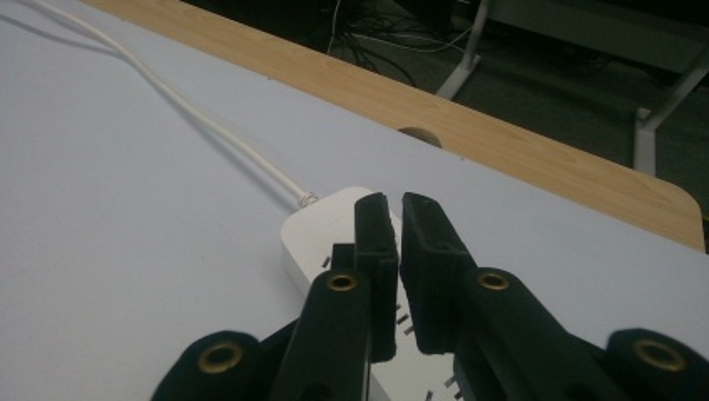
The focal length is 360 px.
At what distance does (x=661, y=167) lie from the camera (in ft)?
4.34

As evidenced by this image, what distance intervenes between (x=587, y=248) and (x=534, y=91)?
4.959 feet

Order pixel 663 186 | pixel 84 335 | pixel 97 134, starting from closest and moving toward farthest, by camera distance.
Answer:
pixel 84 335 → pixel 97 134 → pixel 663 186

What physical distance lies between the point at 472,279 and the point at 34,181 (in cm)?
31.1

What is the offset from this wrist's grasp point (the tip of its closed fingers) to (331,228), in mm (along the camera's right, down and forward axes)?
(-22, 10, 100)

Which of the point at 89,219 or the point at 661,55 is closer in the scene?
the point at 89,219

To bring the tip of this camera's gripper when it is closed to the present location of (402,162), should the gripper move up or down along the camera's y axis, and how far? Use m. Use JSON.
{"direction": "up", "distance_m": 0.037}

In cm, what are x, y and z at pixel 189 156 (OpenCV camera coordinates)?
(-12.6, -3.4, 27.9)

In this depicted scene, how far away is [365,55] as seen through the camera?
1.57 m

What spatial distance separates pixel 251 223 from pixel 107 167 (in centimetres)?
12.1

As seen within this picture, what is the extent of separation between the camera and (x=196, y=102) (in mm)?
315

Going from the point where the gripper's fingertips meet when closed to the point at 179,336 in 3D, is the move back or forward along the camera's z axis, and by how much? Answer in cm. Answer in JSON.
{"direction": "forward", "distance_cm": 8.6}

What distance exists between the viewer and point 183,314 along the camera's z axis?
0.21 m

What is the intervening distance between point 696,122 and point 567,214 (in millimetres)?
1811

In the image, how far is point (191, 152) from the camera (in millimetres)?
281

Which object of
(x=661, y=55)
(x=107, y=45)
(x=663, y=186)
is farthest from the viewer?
(x=661, y=55)

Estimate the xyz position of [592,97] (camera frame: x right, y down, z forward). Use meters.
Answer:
(1.033, -0.443, 1.560)

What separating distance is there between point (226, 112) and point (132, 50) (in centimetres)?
13.7

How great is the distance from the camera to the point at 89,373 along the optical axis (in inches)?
7.23

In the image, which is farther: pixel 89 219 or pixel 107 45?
pixel 107 45

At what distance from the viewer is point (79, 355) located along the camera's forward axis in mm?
189

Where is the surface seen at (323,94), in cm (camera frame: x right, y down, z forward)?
(-3.1, -10.8, 37.2)

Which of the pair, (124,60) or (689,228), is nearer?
(689,228)

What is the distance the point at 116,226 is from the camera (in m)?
0.24

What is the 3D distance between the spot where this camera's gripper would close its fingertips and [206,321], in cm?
14.4

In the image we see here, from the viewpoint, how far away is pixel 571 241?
26.1 cm

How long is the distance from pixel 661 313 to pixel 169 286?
30.9cm
